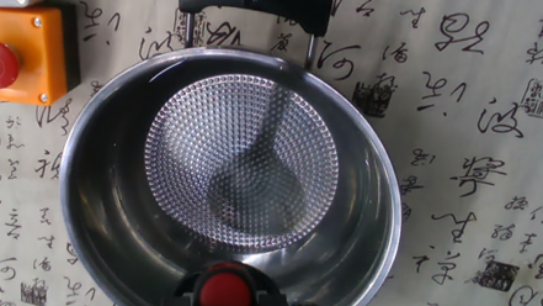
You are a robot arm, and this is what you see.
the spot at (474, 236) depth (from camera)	54.6 cm
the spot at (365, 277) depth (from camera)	47.7 cm
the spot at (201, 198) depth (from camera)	55.1 cm
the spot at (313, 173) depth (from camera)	52.7 cm
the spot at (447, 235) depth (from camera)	54.8 cm
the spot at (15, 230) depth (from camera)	59.6 cm
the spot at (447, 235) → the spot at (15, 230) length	45.2 cm
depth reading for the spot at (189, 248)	56.4 cm
